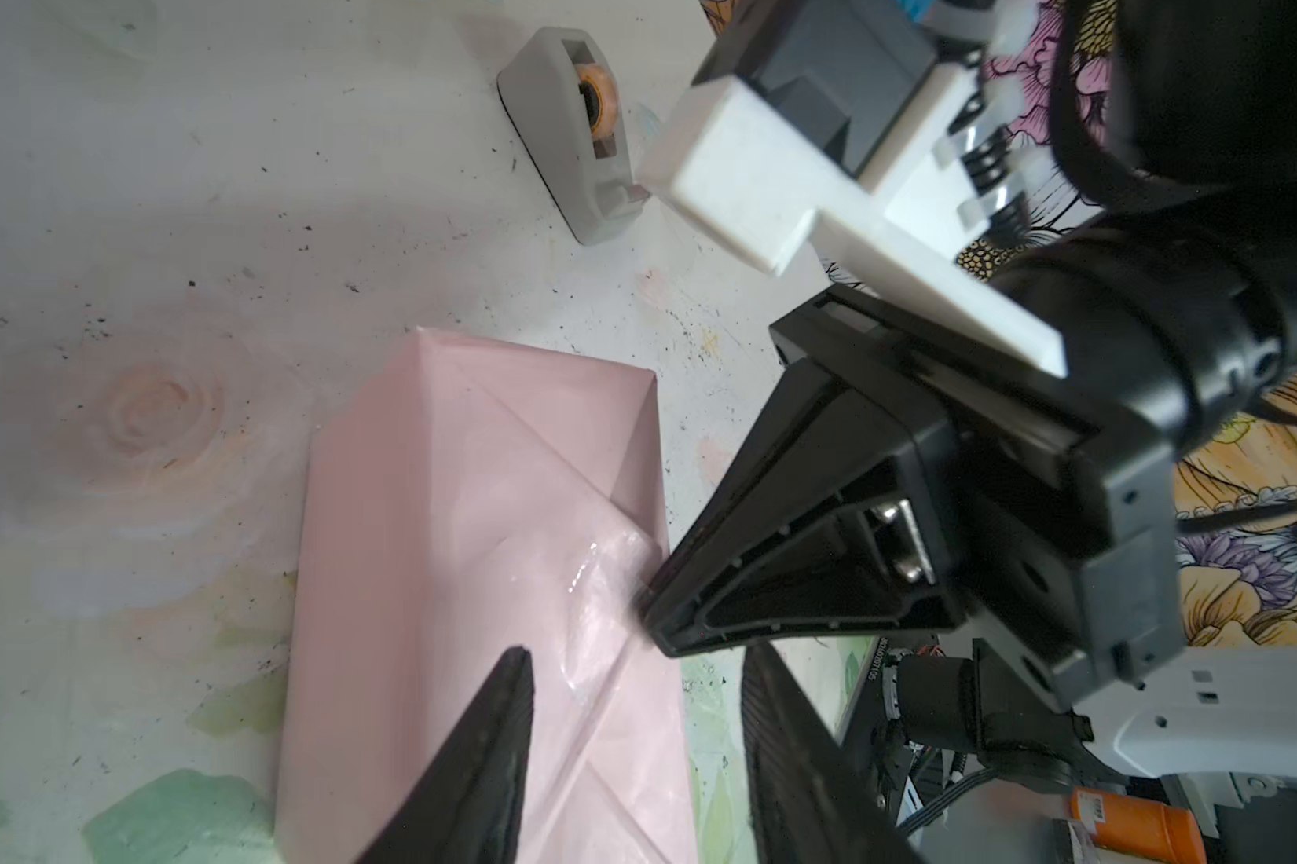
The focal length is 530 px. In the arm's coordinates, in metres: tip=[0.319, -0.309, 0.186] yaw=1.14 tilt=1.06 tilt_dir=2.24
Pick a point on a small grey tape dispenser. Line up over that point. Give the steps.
Small grey tape dispenser: pixel (566, 142)
Spot straight below the gripper: (363, 656)
Gap right in the picture ≈ 0.055 m
Gap up in the picture ≈ 0.268 m
Picture right, in the arm's axes = (cos(yaw), sin(yaw)) = (cos(1.14), sin(1.14)) = (0.418, 0.909)
Picture up, in the arm's axes = (-sin(yaw), cos(yaw)) = (-0.909, 0.418)
Move = gap right × picture right + gap up × picture up = 0.055 × (0.418, 0.909) + 0.268 × (-0.909, 0.418) = (-0.221, 0.162) m
Target = tip + move = (0.319, -0.309) + (-0.221, 0.162) = (0.098, -0.147) m
Distance to move = √((-0.221)² + 0.162²) = 0.274 m
Lined up to begin with (within 0.02 m)? 0.274 ≥ 0.02, so no
